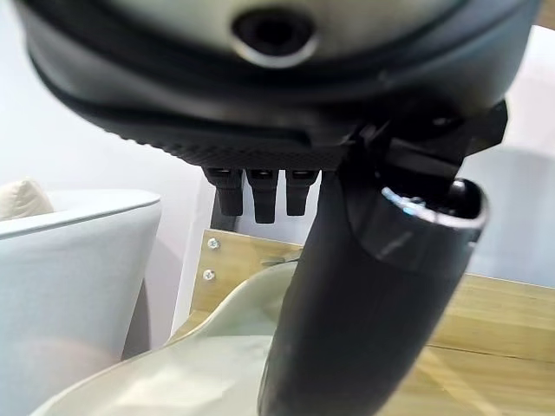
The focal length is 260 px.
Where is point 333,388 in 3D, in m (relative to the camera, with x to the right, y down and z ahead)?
(0.011, 0.044, 0.067)

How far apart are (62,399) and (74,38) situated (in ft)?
0.537

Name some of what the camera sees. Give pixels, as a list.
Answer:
- pale slipper (218, 365)

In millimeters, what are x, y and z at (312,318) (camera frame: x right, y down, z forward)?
(6, 25, 64)

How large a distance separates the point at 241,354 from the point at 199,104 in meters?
0.165

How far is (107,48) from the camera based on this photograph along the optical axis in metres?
0.043

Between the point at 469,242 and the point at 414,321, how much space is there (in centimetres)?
2.0

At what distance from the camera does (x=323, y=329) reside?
2.48 inches

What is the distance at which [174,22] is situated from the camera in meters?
0.042

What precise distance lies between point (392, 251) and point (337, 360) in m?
0.032

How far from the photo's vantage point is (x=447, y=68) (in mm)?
46

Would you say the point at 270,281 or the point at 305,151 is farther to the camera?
the point at 270,281

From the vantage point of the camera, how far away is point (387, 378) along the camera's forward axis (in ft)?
0.210

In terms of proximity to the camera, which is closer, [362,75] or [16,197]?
[362,75]

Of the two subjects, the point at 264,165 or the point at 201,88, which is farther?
the point at 264,165

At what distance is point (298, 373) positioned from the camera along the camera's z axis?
0.237ft

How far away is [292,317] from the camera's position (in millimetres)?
71

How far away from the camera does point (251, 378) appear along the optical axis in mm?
163
